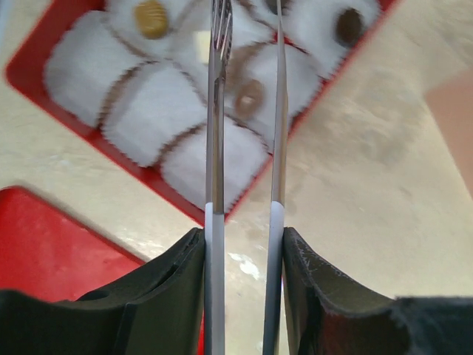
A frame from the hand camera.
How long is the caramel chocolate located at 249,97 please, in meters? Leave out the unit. 0.036
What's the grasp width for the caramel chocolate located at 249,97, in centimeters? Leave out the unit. 2.4
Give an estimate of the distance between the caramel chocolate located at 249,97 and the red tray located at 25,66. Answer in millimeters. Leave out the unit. 176
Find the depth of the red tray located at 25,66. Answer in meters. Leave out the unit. 0.240
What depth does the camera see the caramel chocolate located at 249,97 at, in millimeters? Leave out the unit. 285
